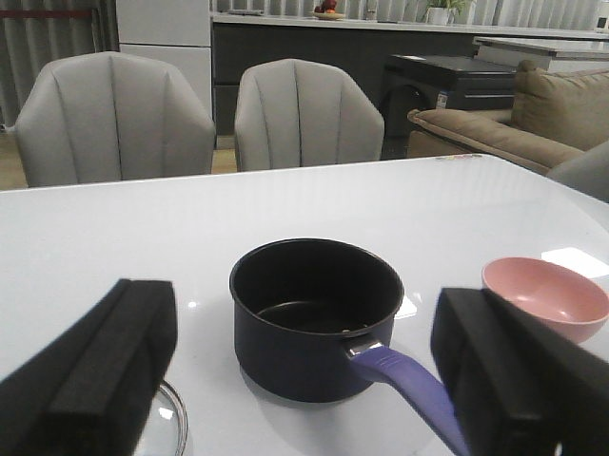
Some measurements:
| 3D distance between the spot at pixel column 359, row 360 and the spot at pixel column 250, row 71 (centimetres) | 117 |
| the spot at pixel column 245, row 159 depth value (centimetres) | 132 |
| the spot at pixel column 250, row 71-the spot at pixel column 222, row 194 closer to camera | spot at pixel column 222, row 194 |
| depth of the spot at pixel column 359, row 360 (centimetres) | 37 |
| depth to the spot at pixel column 523, row 415 (centimetres) | 7 |
| the spot at pixel column 501, row 437 camera range (centimetres) | 7 |
| the spot at pixel column 119, row 349 depth from viewpoint (centimetres) | 8 |
